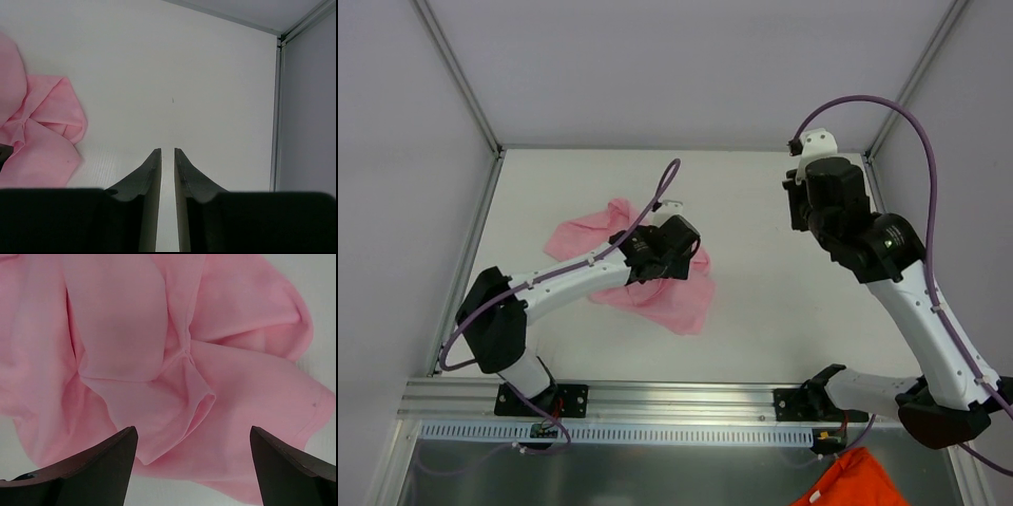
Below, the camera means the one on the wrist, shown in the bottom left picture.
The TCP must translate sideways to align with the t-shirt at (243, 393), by 46 mm right.
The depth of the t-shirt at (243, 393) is 224 mm.
